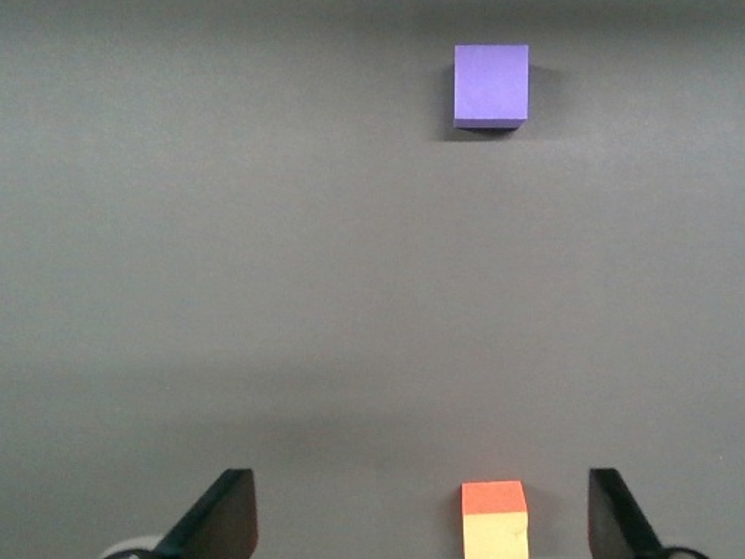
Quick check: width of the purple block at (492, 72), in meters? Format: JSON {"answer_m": 0.060}
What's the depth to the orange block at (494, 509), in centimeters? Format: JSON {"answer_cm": 53.6}
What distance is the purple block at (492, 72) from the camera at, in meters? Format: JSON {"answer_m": 0.473}
